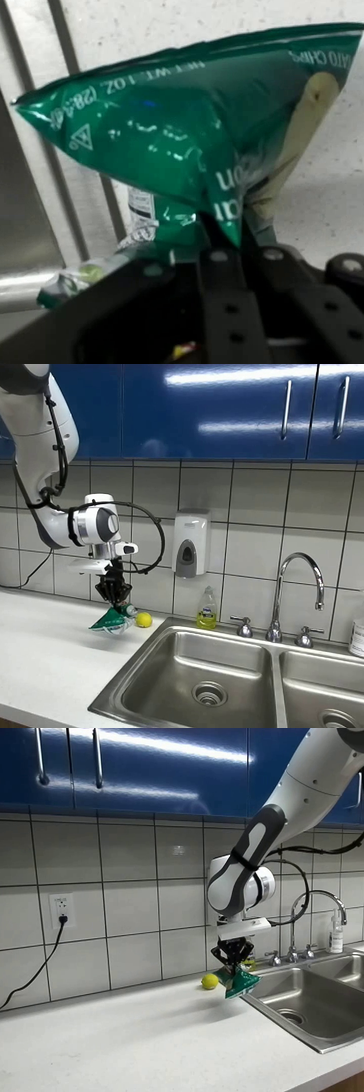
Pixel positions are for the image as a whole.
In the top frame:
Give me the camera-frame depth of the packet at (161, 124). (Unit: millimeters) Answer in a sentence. The distance from the camera to the packet at (161, 124) is 124 millimeters.
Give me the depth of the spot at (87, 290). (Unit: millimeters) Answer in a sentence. The distance from the camera to the spot at (87, 290) is 111 millimeters.
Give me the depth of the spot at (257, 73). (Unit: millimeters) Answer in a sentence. The distance from the camera to the spot at (257, 73) is 136 millimeters.
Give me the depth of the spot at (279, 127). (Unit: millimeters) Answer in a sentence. The distance from the camera to the spot at (279, 127) is 136 millimeters.
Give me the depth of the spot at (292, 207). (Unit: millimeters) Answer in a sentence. The distance from the camera to the spot at (292, 207) is 303 millimeters.
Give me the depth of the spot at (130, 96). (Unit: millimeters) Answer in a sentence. The distance from the camera to the spot at (130, 96) is 129 millimeters.
